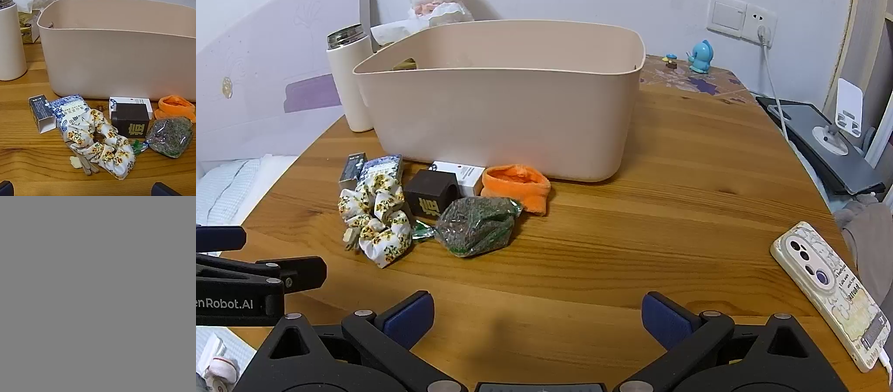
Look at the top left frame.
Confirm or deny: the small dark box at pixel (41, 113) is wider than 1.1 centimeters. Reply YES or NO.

YES

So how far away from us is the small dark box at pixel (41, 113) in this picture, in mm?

Roughly 275 millimeters.

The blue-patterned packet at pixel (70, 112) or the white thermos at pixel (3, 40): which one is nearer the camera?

The blue-patterned packet.

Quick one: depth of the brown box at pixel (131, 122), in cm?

25.6 centimeters or so.

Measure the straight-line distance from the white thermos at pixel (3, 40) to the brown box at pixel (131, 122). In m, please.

It's about 0.243 meters.

